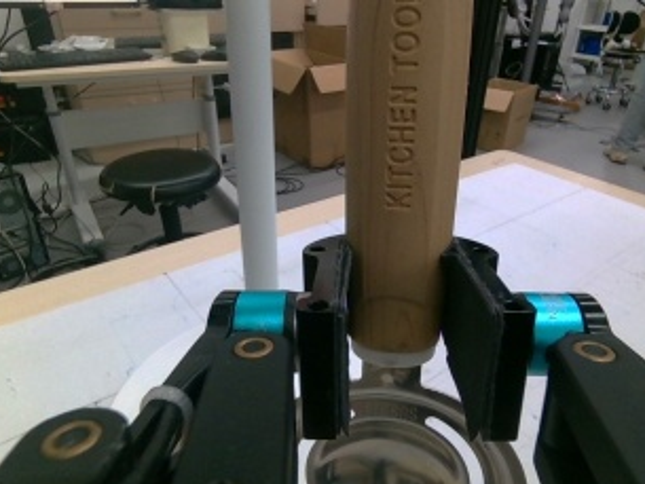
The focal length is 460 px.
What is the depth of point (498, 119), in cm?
253.4
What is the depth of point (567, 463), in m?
0.068
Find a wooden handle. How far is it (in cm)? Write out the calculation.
Location: (400, 168)
Opposite edges: (347, 171), (457, 179)
Size in the image = sqrt((457 - 347)^2 + (179 - 171)^2) = 110 px
True size ≈ 2.3 cm
Depth = focal length * true size / size in the image = 460 * 2.3 / 110 = 9.6 cm
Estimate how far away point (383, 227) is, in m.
0.094
